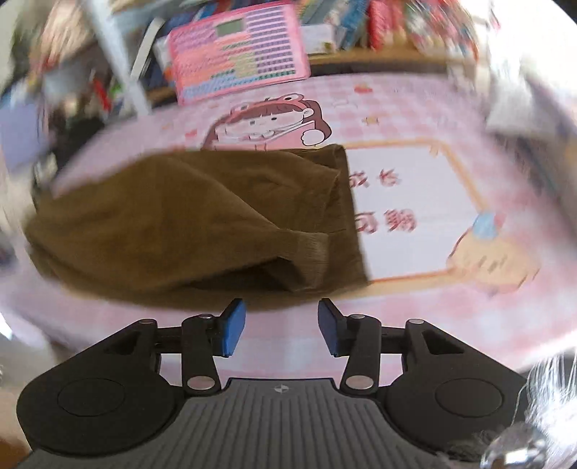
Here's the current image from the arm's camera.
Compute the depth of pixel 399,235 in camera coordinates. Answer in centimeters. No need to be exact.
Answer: 24
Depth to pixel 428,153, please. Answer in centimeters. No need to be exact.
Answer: 30
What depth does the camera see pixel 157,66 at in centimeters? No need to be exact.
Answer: 58
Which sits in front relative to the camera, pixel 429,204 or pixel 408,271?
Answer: pixel 408,271
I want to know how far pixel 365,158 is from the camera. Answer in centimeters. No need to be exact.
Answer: 32
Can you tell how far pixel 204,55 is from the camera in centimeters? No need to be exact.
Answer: 52
